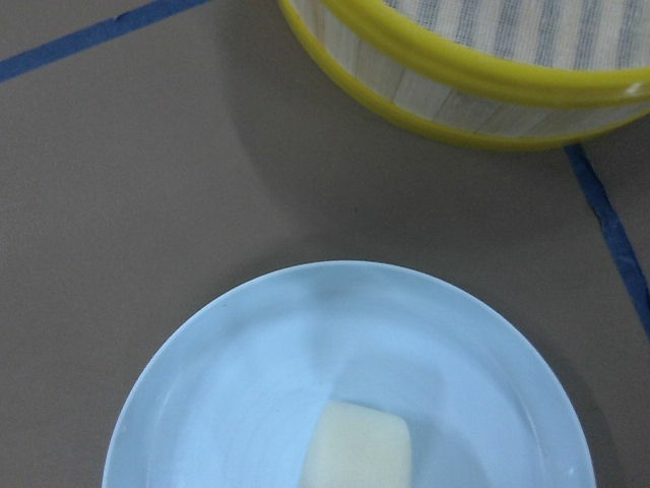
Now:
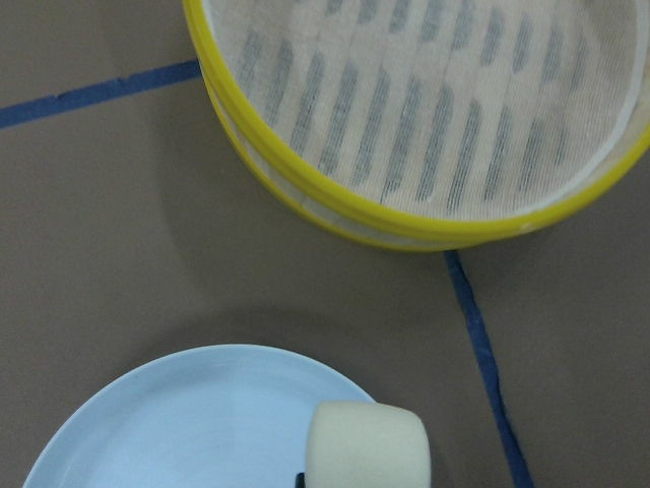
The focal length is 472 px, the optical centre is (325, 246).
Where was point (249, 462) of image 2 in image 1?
[359, 401]
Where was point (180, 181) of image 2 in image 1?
[253, 94]
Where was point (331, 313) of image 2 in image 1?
[437, 227]
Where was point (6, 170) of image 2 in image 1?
[71, 101]
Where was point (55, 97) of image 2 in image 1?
[114, 19]
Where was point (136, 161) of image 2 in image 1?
[204, 77]
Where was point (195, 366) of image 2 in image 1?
[290, 292]
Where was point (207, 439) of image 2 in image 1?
[310, 377]
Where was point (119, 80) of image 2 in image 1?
out of view
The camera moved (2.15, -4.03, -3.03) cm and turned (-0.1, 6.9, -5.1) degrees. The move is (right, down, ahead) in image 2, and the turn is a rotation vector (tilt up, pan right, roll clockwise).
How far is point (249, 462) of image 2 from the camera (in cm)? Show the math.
Same point in image 1: (359, 401)
Lens distortion: small
Without the rotation = (359, 401) rotated by (0.1, -6.9, 5.1) degrees = (288, 400)
Shift in y = 400 - 462 = -62 px
Pixels from centre = 400 - 246 = 154 px
Depth = (focal length * move down - pixels from centre * move ahead) / shift = (472 * (-4.03) - 154 * (-3.03)) / (-62) = (-1902.16 - (-466.62)) / (-62) = -1435.54 / (-62) = 23.2 cm
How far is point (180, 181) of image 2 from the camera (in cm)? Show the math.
Same point in image 1: (253, 94)
Lens distortion: small
Without the rotation = (253, 94) rotated by (0.1, -6.9, 5.1) degrees = (208, 81)
Shift in y = 81 - 181 = -100 px
Pixels from centre = 81 - 246 = -165 px
Depth = (focal length * move down - pixels from centre * move ahead) / shift = (472 * (-4.03) - (-165) * (-3.03)) / (-100) = (-1902.16 - 499.95) / (-100) = -2402.11 / (-100) = 24.0 cm
